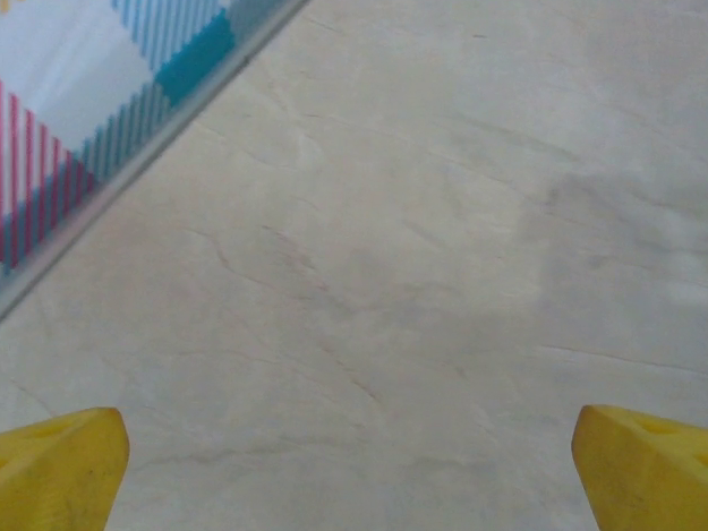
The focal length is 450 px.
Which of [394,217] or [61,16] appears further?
[61,16]

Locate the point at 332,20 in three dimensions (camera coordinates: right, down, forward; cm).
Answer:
(-1.6, -18.3, 32.9)

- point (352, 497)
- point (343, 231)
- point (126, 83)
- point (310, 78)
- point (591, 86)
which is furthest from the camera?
point (126, 83)

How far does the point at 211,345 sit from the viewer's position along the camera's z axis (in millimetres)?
222

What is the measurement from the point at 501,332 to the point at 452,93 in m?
0.158

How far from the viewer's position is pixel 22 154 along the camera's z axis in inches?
11.30

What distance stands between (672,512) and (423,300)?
6.06 inches

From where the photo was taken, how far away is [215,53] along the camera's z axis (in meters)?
0.386

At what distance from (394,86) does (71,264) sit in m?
0.227

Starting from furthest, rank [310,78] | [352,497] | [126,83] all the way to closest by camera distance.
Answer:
[126,83] → [310,78] → [352,497]

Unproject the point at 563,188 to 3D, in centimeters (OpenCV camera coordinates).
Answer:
(11.3, -4.2, 24.1)

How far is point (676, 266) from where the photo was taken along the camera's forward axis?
0.214 meters

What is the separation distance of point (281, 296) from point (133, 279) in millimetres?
87

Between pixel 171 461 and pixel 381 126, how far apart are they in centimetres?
21.6

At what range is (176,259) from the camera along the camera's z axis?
248 mm

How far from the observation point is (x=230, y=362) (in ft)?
0.710

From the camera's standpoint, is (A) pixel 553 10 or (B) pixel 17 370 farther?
(A) pixel 553 10

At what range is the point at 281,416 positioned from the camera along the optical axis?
20.2 cm

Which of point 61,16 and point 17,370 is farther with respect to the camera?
point 61,16

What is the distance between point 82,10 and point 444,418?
1.079 feet

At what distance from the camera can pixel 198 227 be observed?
256 mm

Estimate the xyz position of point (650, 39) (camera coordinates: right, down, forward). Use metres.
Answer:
(0.190, -0.145, 0.284)

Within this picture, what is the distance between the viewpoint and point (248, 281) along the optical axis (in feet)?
0.774
